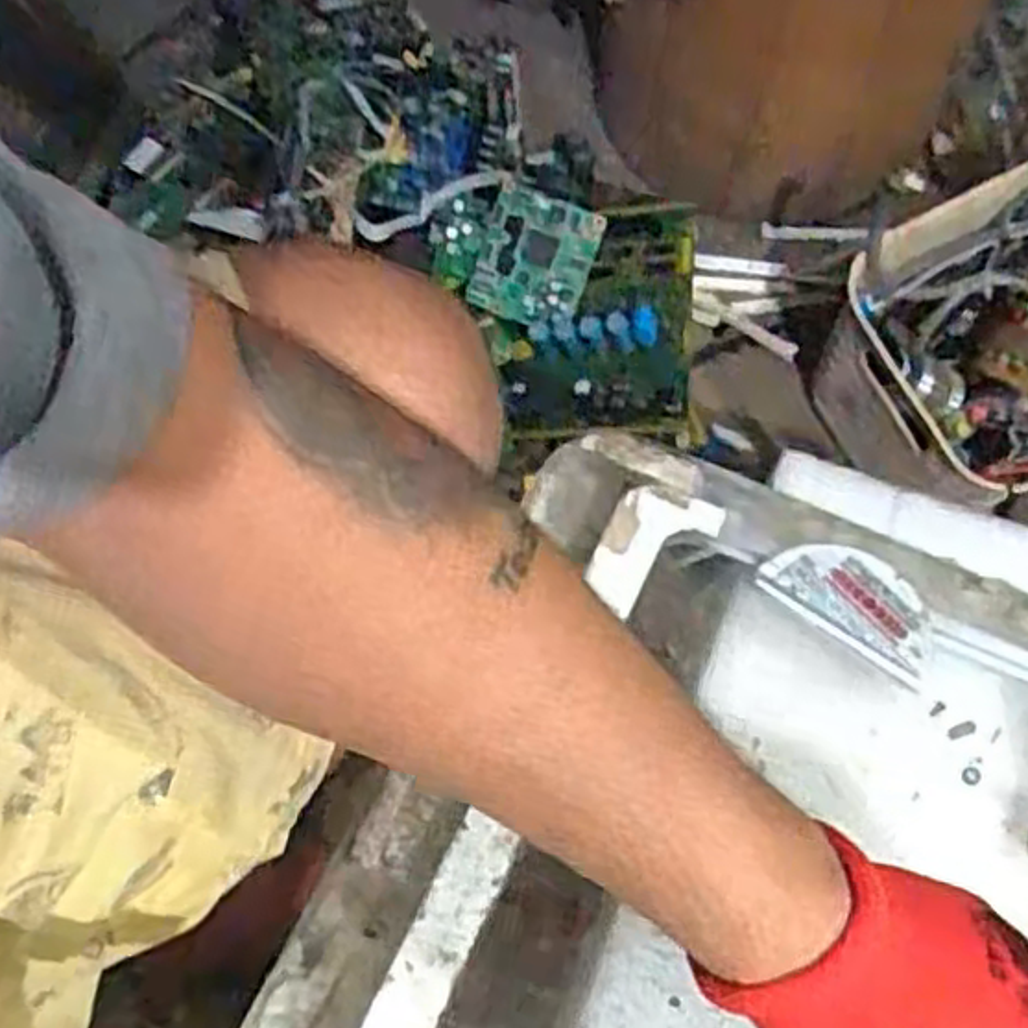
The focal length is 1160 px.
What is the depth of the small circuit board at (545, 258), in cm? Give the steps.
Edge pixels: (552, 196), (505, 322)
True size ≈ 10.2 cm
Size in the image = √((552 − 505)² + (322 − 196)²) = 134 px
Depth = focal length × true size / size in the image = 1160 × 10.2 / 134 = 88.3 cm
